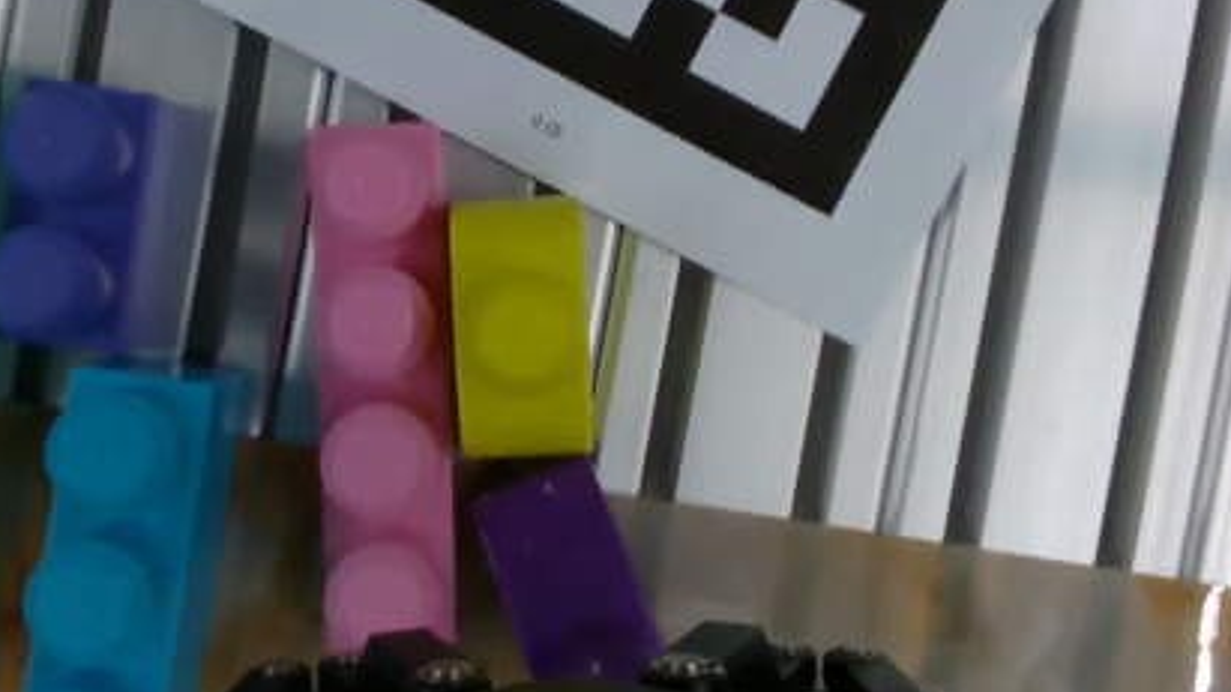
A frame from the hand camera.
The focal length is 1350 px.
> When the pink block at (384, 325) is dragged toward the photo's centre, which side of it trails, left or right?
left
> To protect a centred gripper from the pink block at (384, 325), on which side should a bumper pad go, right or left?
left
